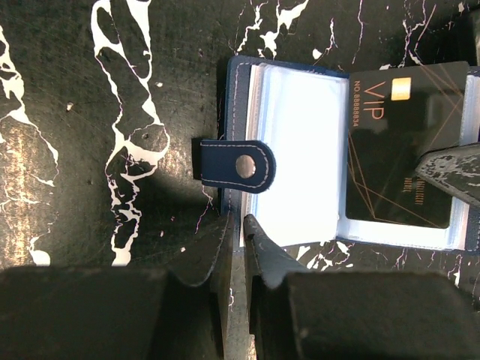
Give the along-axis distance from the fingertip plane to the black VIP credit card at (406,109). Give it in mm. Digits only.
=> 47
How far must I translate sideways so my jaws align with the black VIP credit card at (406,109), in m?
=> 0.089 right
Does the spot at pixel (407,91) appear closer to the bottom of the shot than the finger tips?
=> no
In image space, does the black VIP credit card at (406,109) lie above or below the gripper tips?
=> above
